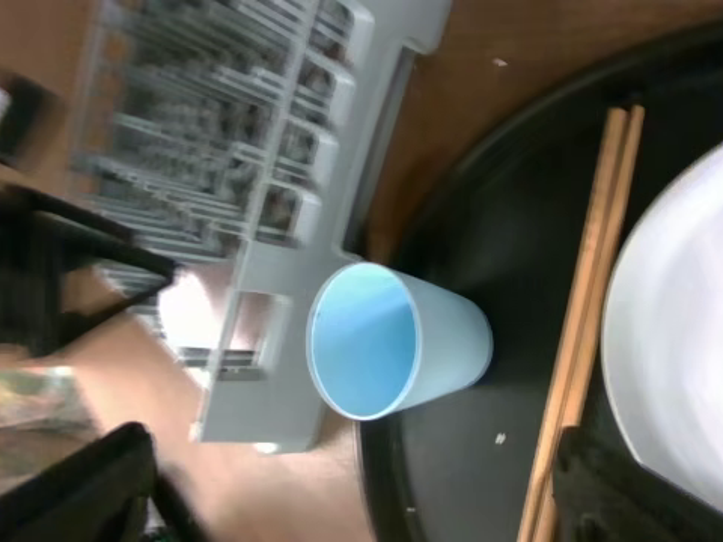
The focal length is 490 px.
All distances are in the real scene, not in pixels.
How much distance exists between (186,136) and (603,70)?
0.47m

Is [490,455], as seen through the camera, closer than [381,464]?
Yes

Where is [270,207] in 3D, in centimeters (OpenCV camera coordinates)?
(-5.8, -4.1, 30.9)

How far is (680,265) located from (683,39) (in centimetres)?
10.1

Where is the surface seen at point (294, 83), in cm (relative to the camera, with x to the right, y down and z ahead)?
(-4.0, -11.2, 29.0)

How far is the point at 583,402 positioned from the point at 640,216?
0.315 feet

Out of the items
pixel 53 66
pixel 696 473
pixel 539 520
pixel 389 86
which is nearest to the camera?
pixel 696 473

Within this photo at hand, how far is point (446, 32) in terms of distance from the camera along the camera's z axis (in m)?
0.34

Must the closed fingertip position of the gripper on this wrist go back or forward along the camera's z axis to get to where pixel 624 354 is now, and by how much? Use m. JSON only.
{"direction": "forward", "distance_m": 0.129}

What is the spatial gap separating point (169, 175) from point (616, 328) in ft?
1.71

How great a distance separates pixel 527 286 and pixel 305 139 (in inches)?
6.46

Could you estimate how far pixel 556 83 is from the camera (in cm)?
26.0

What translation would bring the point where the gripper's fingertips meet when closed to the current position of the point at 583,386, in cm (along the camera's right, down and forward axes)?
(11.3, 2.3, 15.1)

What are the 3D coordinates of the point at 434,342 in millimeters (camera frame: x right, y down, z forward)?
(33, 33, 226)

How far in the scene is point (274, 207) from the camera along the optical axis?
31.3 centimetres

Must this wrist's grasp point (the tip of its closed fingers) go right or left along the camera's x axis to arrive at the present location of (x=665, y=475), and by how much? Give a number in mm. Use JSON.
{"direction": "right", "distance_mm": 130}

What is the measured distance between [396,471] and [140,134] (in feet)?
1.81

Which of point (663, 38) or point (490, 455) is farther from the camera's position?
point (490, 455)

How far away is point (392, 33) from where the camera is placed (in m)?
0.32

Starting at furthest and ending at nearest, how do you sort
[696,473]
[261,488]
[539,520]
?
[261,488] → [539,520] → [696,473]

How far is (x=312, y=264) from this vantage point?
33.5 centimetres

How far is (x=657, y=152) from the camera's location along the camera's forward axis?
236 millimetres

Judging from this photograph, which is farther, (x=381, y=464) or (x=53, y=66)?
(x=53, y=66)

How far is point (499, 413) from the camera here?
0.28 metres

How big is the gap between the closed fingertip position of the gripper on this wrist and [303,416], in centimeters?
29.1

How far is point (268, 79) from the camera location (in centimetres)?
47.0

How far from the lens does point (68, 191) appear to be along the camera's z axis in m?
0.65
